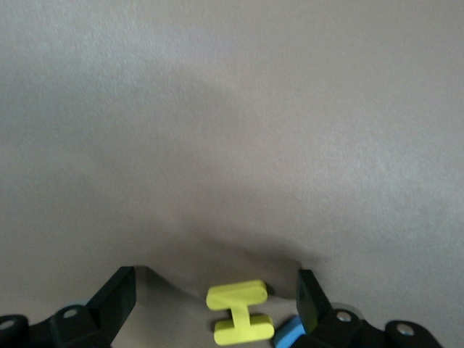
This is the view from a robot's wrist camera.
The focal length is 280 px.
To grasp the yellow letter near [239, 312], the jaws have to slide right.
